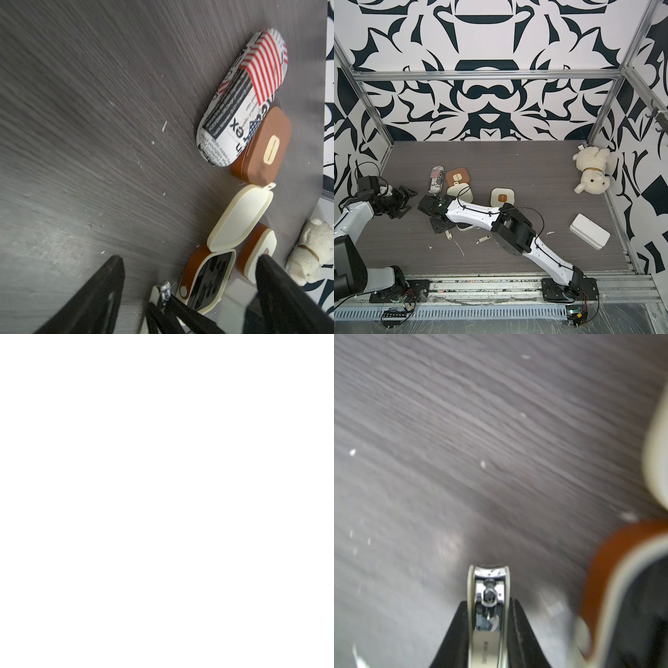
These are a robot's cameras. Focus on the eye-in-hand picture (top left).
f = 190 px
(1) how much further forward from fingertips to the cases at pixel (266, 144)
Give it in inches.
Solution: 7.2 in
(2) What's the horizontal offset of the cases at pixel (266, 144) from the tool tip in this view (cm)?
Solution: right: 11.4 cm
